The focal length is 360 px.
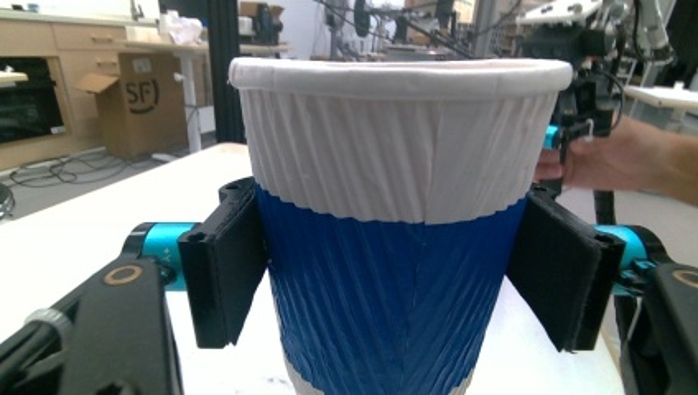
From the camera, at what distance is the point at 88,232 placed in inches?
13.53

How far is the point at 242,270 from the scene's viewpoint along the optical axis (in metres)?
0.08

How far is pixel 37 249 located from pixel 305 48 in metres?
5.11

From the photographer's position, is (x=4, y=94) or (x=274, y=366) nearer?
(x=274, y=366)

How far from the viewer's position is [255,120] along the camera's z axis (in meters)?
0.07

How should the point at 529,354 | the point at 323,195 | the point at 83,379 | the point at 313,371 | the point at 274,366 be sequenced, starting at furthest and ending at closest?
1. the point at 529,354
2. the point at 274,366
3. the point at 313,371
4. the point at 323,195
5. the point at 83,379

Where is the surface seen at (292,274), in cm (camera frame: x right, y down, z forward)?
(-1.3, 1.8, 8.1)

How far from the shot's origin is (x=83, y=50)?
228.8 centimetres

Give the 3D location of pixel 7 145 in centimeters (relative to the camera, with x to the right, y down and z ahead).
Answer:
(-196.1, -29.5, 203.6)

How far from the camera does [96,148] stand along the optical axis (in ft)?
8.14

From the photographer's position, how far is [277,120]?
65 millimetres

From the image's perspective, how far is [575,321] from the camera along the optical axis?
0.07m

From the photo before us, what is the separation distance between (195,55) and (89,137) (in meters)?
1.08

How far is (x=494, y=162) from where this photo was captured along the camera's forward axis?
0.210ft

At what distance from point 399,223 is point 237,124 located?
1377 millimetres

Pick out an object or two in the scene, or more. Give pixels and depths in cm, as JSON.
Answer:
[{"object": "blue-and-white ribbed paper cup", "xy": [395, 165], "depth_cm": 6.0}]

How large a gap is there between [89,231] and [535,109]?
40.5 centimetres

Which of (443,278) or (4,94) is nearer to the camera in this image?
(443,278)
